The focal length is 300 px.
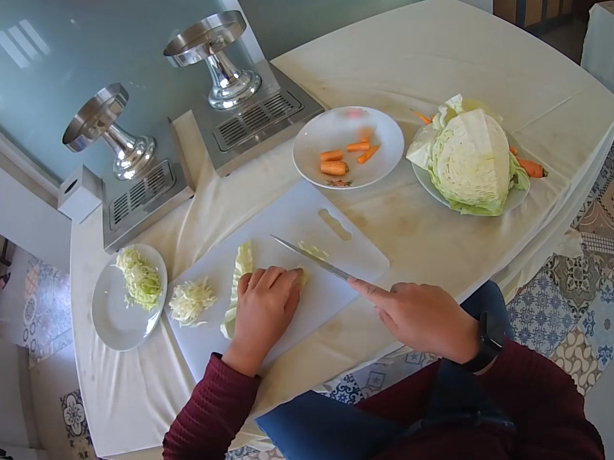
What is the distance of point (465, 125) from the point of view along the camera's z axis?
14.47 inches

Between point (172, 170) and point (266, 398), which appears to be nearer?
point (266, 398)

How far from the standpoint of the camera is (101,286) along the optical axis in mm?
531

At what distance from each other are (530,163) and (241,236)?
523 mm

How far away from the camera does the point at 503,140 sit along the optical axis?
1.253ft

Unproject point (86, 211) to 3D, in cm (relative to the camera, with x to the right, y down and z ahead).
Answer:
(-63.9, -5.1, 68.8)

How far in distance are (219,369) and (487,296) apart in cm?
54.6

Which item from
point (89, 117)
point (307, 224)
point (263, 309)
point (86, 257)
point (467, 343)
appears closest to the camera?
point (467, 343)

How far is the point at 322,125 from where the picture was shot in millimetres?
563

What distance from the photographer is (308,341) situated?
15.83 inches

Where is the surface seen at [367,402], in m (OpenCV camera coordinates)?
(0.138, 0.370, 0.552)

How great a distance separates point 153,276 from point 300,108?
0.46 m

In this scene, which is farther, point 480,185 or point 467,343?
point 480,185

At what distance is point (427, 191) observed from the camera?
44.7cm

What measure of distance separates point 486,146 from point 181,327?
55.7 centimetres

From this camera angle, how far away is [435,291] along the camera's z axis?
310mm

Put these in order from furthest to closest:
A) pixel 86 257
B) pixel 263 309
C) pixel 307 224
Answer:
pixel 86 257
pixel 307 224
pixel 263 309

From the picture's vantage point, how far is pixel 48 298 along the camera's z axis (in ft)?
5.53

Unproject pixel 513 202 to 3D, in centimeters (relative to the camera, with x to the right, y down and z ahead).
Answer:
(33.7, -4.2, 39.3)

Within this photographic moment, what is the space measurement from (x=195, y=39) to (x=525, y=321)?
1.44 m

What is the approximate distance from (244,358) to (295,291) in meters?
0.12

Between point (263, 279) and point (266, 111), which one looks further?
point (266, 111)

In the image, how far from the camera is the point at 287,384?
38.3cm
